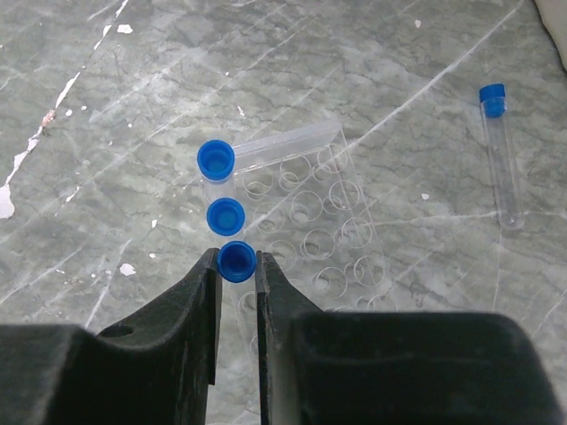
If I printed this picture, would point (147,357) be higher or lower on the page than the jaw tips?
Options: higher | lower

lower

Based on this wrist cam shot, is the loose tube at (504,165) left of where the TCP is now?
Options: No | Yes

No

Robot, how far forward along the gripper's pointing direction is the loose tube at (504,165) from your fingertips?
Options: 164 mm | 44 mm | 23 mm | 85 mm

85 mm

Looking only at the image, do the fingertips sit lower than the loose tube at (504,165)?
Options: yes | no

yes

